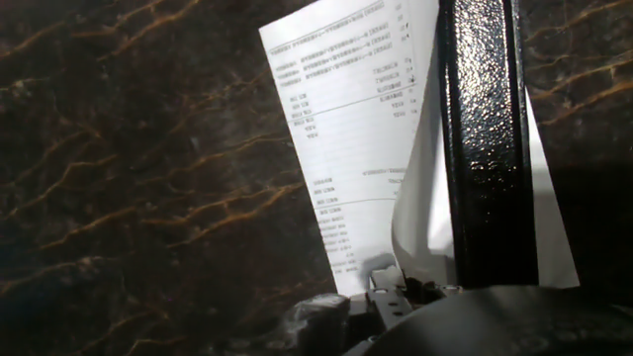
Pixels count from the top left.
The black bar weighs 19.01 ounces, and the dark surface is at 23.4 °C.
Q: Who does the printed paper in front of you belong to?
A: I can't tell from the photo who owns the paper.
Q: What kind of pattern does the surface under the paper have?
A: It has a marble-like pattern of orange-brown veins on a dark background.
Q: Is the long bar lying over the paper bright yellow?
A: No, the long bar over the paper is black.
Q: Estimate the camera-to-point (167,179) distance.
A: about 330 mm
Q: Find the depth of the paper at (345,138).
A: about 292 mm
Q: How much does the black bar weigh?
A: The black bar weighs 19.01 ounces.
